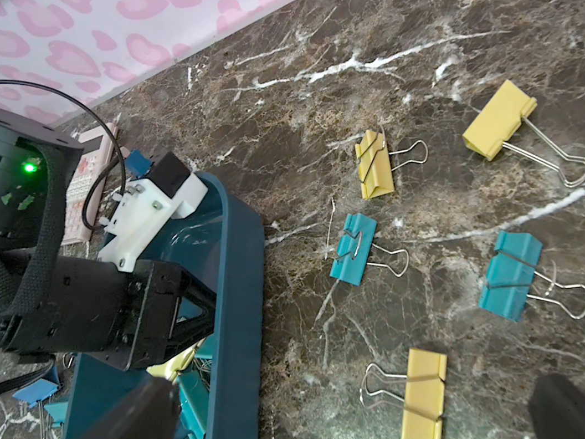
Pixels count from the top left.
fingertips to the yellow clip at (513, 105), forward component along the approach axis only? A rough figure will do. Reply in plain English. The remaining forward travel before the fingers are even with the yellow clip at (513, 105) is 21 centimeters.
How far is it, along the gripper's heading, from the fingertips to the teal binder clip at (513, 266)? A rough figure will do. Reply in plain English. The forward distance from the fingertips along the tool axis to the teal binder clip at (513, 266) is 13 centimeters.
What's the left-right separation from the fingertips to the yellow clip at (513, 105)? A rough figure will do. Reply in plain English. The left-right offset of the yellow clip at (513, 105) with respect to the end effector is 12 centimeters to the right.
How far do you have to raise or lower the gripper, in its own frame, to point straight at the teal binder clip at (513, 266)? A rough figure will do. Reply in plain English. For the arm to point straight at the teal binder clip at (513, 266), its up/down shift in the tool frame is 6 centimeters down.
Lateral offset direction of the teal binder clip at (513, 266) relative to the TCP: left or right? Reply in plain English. Aligning the TCP with the teal binder clip at (513, 266) requires a shift to the right.
